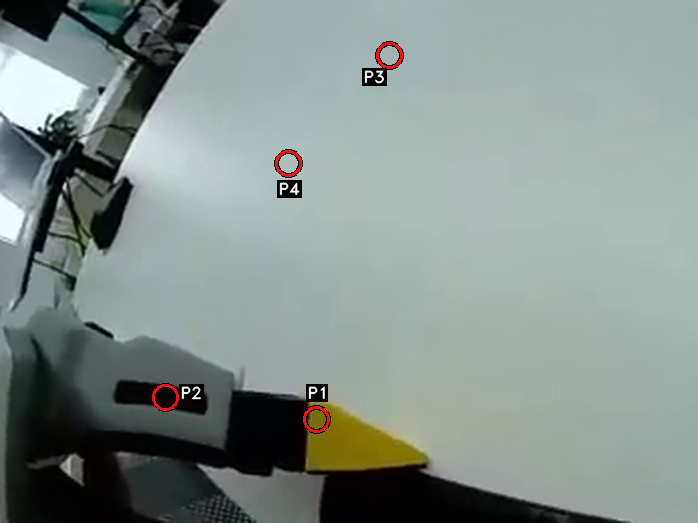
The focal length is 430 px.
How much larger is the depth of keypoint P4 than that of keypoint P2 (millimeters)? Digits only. 169
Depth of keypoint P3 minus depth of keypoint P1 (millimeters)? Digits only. 142
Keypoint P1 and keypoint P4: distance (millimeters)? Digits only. 193
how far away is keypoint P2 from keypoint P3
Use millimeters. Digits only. 234
